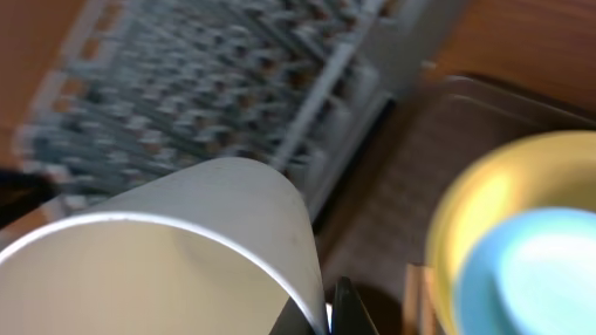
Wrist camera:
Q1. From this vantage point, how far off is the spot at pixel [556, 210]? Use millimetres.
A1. About 228 millimetres

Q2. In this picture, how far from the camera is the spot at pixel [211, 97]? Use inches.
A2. About 19.6 inches

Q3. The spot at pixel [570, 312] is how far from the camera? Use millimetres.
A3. About 239 millimetres

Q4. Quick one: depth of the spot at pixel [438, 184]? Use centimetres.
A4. About 31.3 centimetres

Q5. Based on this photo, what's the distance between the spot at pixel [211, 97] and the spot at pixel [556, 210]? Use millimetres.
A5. About 403 millimetres

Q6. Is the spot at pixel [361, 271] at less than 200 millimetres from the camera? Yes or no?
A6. No

